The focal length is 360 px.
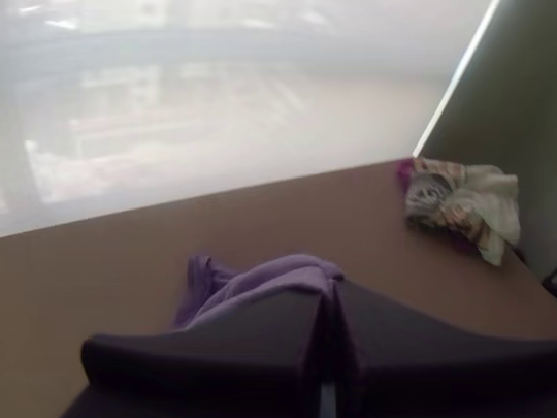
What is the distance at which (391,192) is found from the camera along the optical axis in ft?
2.55

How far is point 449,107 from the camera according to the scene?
1.13 metres

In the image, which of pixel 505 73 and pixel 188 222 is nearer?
pixel 188 222

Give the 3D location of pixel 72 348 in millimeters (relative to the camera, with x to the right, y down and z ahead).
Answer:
(-283, 187, 397)

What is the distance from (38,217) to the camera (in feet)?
2.51

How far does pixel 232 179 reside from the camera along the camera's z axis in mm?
983

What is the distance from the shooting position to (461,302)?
592mm

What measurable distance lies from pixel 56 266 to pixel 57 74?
0.38 metres

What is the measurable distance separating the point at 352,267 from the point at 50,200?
725 millimetres

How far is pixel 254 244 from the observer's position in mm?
595

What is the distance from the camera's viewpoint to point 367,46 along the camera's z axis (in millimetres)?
839

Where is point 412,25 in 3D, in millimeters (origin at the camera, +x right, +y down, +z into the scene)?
(354, -505, 832)

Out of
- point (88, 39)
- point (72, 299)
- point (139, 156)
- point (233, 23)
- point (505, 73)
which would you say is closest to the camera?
point (72, 299)

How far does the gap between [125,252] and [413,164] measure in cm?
63.9

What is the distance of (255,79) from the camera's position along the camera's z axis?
2.610 feet

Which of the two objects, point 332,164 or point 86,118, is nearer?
point 86,118

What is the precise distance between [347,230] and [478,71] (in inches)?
32.94
